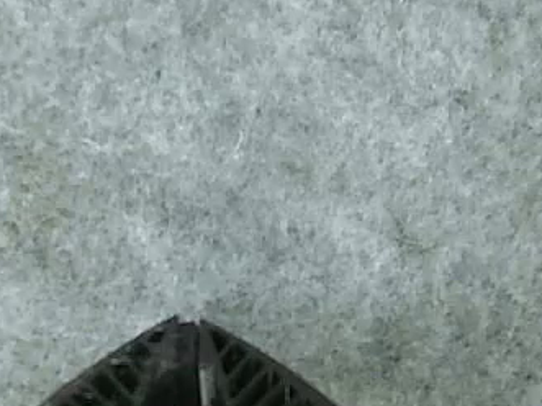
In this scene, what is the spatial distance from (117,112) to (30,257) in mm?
31

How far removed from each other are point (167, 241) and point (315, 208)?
2.9 centimetres

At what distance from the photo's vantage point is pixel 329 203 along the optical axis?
143 millimetres

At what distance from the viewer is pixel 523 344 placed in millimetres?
152

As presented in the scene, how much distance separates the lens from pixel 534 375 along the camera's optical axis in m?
0.152

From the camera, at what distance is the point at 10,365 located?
0.130 m

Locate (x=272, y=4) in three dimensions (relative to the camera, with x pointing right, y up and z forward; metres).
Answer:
(0.000, 0.037, 0.142)

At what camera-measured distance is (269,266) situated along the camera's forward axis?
0.461ft

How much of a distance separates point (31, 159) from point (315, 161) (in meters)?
0.052

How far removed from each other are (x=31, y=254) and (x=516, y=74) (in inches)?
3.91

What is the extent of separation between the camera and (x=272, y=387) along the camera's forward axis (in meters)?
0.113

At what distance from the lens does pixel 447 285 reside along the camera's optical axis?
5.84 inches

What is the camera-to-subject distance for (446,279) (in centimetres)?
14.8

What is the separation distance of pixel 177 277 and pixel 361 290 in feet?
0.117

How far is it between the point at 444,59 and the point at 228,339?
6.9cm

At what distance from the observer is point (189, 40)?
138 mm

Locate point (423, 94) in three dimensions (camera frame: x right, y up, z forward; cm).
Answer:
(2.9, 2.1, 14.8)

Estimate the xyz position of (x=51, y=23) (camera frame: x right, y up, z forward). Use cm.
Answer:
(-3.9, 3.2, 13.3)
